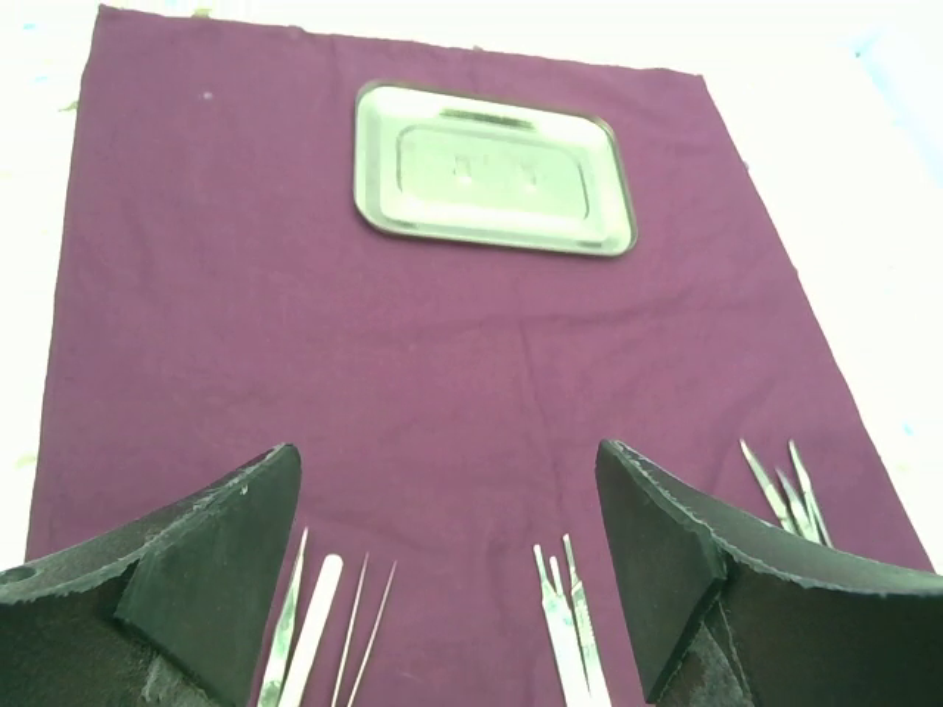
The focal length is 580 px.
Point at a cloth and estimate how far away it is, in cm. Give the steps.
Position in the image: (447, 383)
Opposite edges: (53, 338), (863, 427)
Span in pixels = √((863 - 53)² + (427 - 338)²) = 815 px
Physical span ≈ 60.9 cm
Distance = focal length · physical span / span in pixels = 580 · 60.9 / 815 = 43.3 cm
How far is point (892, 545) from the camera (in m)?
0.44
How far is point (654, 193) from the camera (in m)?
0.55
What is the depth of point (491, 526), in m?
0.36
